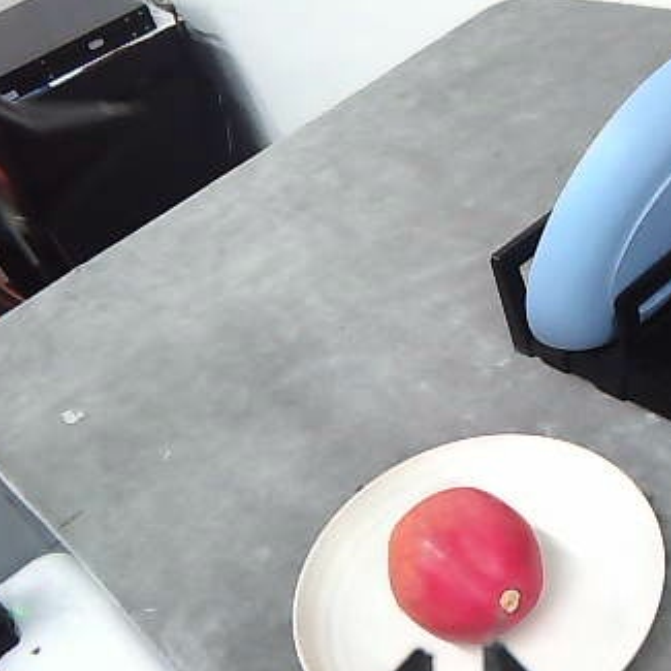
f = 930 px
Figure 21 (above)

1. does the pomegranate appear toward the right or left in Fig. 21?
Right
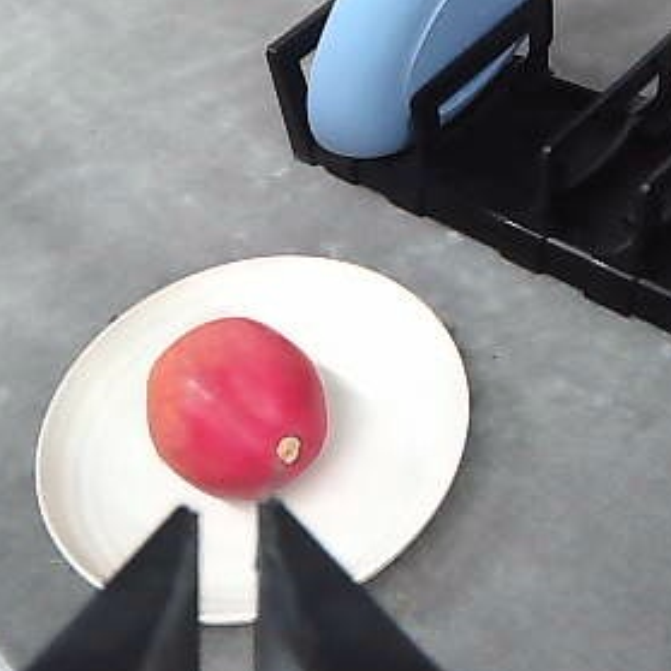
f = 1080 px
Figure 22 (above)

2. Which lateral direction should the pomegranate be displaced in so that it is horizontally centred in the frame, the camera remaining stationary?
Right
